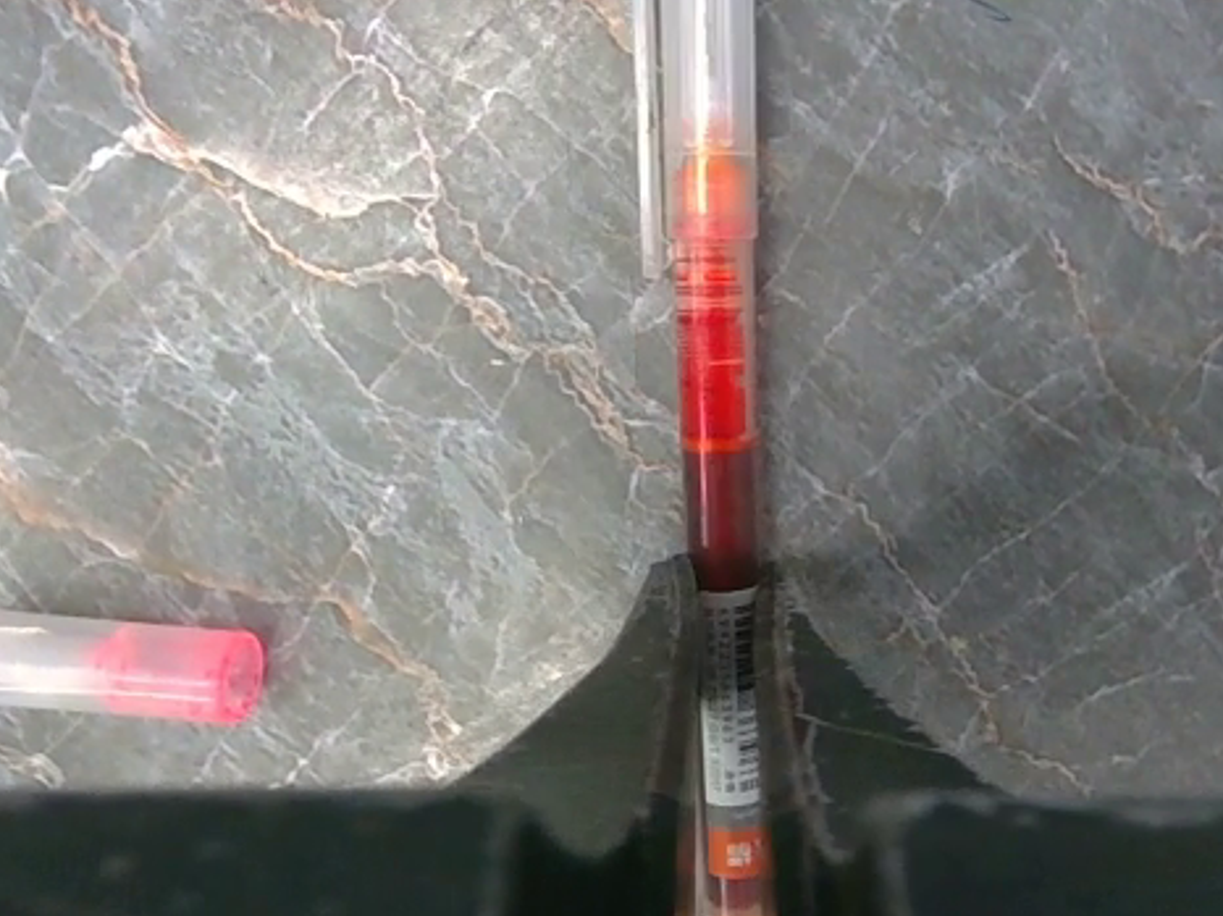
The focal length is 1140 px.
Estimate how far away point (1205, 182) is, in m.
0.141
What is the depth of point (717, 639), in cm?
11.2
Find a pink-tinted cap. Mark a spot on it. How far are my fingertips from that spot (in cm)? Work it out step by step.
Where the fingertips would meet: at (732, 586), depth: about 15.0 cm
Pink-tinted cap: at (27, 662), depth: about 15.1 cm
Ahead = object depth - fingertip depth = 15.1 - 15.0 = 0.1 cm
Right of the fingertips: about -9.5 cm
Down from the fingertips: about 1.1 cm
Straight-line distance = sqrt(ahead^2 + right^2 + down^2) = sqrt(0.1^2 + (-9.5)^2 + 1.1^2) = 9.6 cm
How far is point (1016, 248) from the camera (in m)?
0.144
